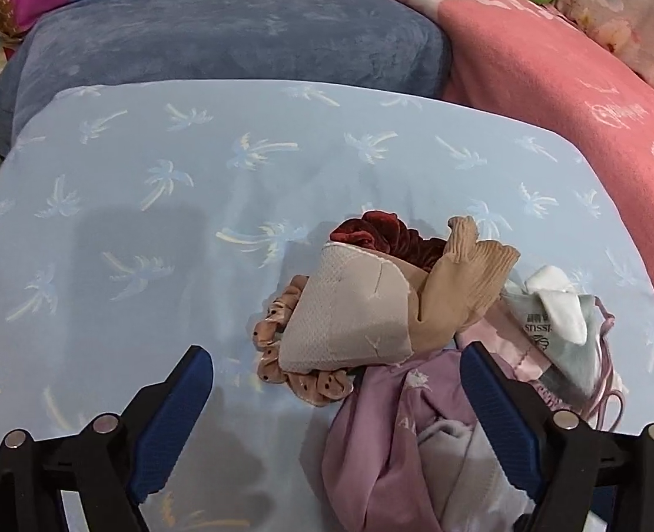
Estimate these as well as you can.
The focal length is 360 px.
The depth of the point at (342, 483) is one hundred thirty-six millimetres.
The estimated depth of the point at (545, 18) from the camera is six hundred millimetres.
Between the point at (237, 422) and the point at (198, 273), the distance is ninety-two millimetres.
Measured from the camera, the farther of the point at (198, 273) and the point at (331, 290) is the point at (198, 273).
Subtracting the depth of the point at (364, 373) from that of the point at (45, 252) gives twenty-eight millimetres.
